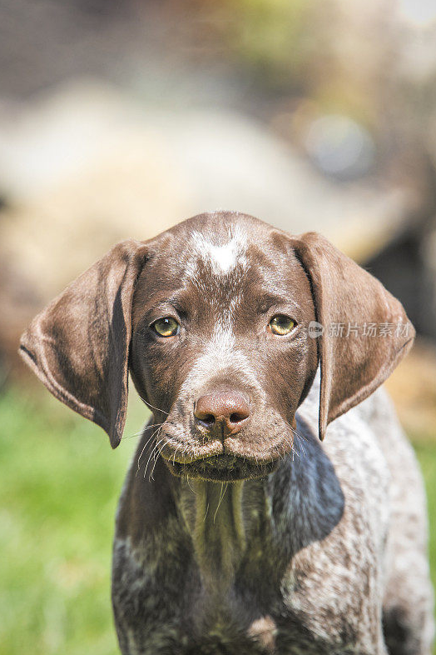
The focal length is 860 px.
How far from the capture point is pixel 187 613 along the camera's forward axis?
3.29 metres

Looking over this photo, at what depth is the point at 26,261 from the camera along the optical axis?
780 cm

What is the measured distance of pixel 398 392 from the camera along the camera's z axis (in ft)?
27.7

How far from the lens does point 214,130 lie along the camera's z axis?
1109cm

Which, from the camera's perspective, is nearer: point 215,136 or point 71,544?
point 71,544

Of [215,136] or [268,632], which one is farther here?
[215,136]

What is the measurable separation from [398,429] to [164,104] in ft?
38.7

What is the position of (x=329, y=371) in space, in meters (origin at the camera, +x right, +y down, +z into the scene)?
(0.41, 0.16, 3.14)

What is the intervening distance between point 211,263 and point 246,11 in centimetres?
1427

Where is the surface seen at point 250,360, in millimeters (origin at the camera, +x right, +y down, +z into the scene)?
(109, 112, 2933)

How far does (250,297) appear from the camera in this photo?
303 centimetres

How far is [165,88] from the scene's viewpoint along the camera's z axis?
51.4 ft

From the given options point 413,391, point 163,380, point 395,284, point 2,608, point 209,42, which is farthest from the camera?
point 209,42

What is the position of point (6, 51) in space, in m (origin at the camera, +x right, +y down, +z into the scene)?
(-4.02, -5.23, 16.32)

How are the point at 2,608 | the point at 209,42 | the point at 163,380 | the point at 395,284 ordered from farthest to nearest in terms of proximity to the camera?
the point at 209,42 > the point at 395,284 > the point at 2,608 > the point at 163,380

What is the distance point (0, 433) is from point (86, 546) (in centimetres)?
141

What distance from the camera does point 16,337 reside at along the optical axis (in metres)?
7.43

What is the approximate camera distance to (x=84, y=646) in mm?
4559

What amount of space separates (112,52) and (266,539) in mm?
14538

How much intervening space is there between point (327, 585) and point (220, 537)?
1.47 ft

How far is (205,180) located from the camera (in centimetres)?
928

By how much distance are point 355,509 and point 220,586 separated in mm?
664

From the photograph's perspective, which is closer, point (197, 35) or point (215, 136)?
point (215, 136)
